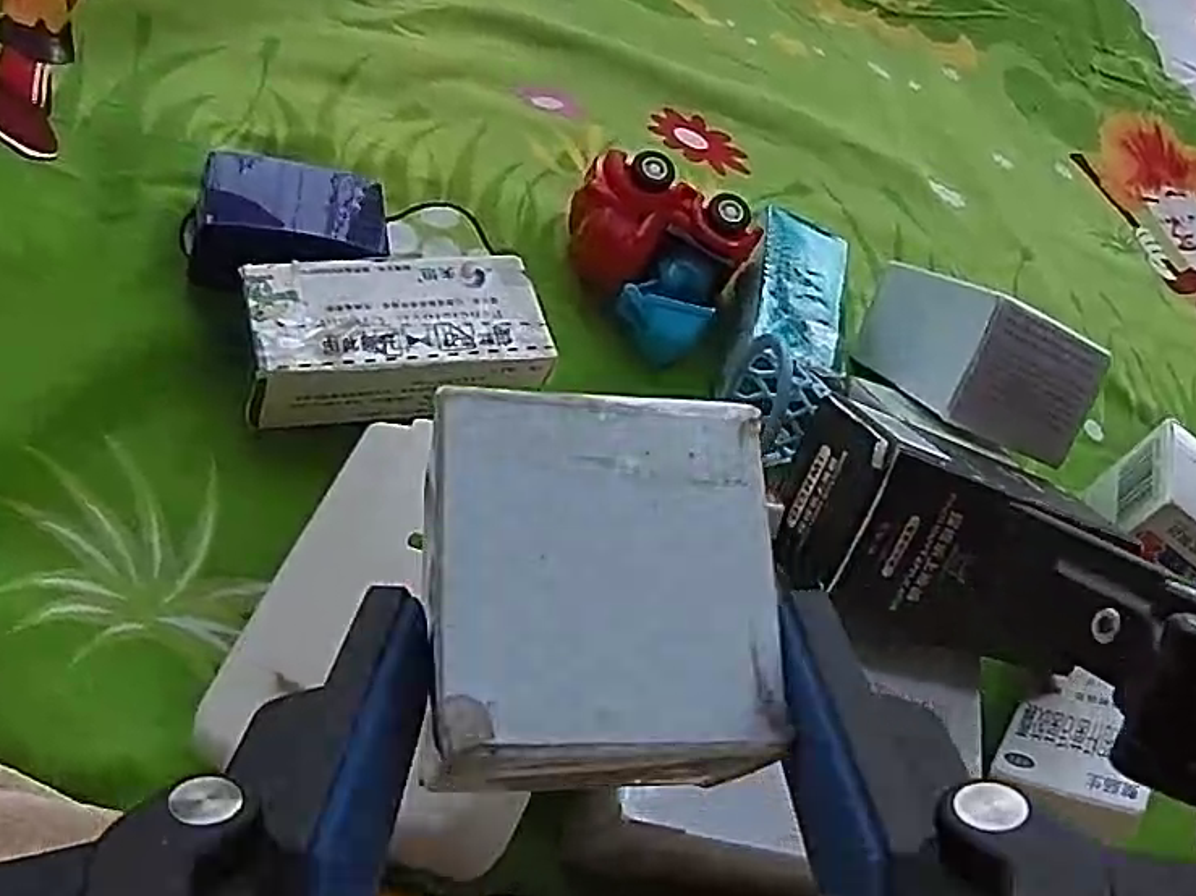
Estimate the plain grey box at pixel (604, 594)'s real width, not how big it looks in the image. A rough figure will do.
roughly 4 centimeters
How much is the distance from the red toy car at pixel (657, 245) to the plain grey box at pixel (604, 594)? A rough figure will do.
roughly 19 centimeters
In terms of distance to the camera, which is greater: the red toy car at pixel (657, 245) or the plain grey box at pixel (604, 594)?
I'd go with the red toy car.
